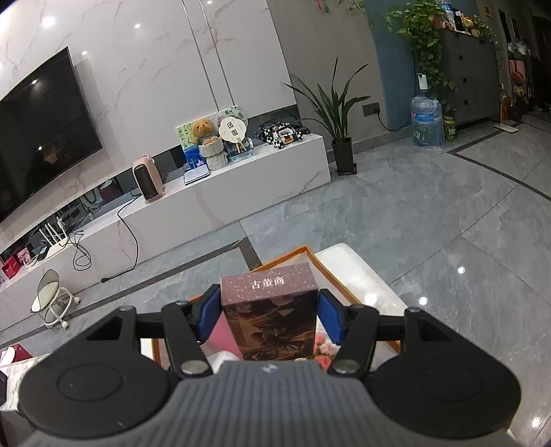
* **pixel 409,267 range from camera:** 86.9cm
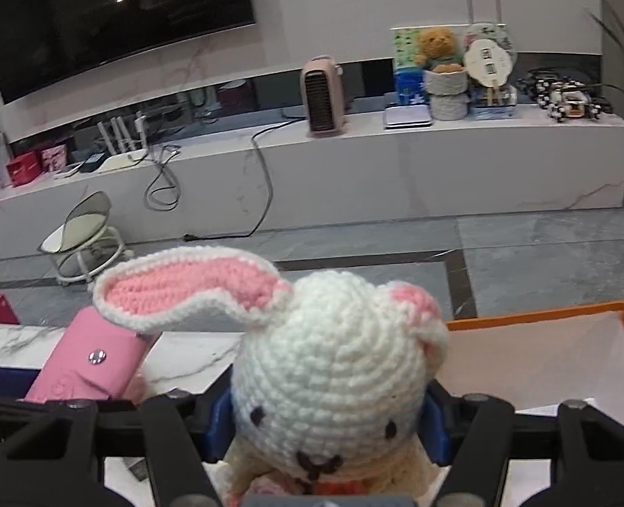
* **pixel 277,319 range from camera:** 10.8cm
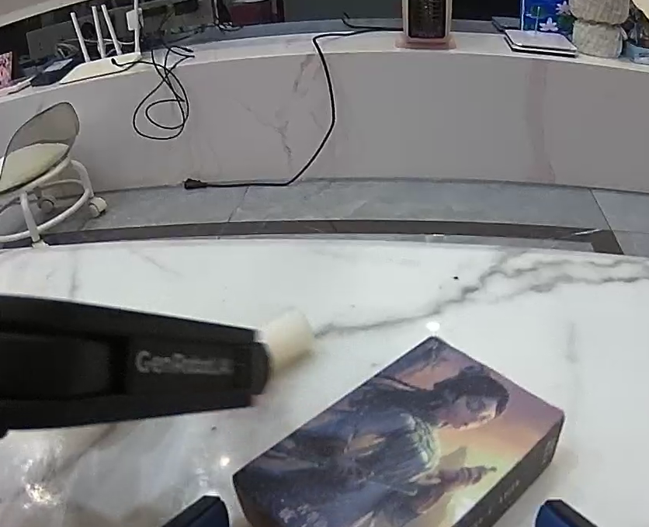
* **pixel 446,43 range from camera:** 118.1cm
